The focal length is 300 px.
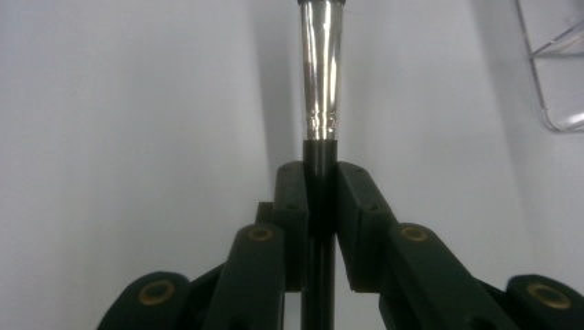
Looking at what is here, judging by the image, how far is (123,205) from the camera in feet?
0.444

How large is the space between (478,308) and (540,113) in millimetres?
159

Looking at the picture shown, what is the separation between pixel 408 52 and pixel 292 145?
0.081 meters

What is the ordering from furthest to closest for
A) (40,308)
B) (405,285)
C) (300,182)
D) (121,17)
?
(121,17), (40,308), (300,182), (405,285)

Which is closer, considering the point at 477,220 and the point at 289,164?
the point at 289,164

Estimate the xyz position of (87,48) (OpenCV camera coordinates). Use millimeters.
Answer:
(-102, -58, 149)

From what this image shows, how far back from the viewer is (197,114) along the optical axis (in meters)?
0.146

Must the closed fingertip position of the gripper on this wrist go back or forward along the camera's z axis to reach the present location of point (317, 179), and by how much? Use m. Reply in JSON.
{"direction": "back", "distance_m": 0.023}

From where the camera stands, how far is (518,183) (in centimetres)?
14.9

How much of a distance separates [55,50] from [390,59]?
0.556ft

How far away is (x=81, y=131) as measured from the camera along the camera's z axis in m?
0.140

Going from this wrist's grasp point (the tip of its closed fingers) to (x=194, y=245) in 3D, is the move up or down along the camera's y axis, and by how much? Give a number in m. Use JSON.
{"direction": "down", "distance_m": 0.030}

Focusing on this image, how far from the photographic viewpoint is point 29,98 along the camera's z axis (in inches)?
5.59

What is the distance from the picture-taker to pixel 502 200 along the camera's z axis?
0.147 meters

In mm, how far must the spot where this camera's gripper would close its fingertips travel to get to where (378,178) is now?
47

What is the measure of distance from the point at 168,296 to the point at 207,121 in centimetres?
10.4

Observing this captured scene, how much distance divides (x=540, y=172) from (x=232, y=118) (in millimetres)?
158

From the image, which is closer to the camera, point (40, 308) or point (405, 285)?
point (405, 285)

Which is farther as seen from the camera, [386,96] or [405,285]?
[386,96]

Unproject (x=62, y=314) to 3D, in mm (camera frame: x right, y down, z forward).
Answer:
(-96, 63, 125)

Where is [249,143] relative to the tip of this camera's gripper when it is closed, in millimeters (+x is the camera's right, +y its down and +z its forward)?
(-29, -17, 32)

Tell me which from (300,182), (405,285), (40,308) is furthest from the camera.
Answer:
(40,308)

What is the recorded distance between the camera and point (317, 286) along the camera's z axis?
89 mm

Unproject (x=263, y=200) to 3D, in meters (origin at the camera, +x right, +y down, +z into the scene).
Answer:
(-0.013, 0.016, 0.140)

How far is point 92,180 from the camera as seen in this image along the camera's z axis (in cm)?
13.6

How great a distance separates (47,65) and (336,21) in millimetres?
146

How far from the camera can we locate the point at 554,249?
14.4 centimetres
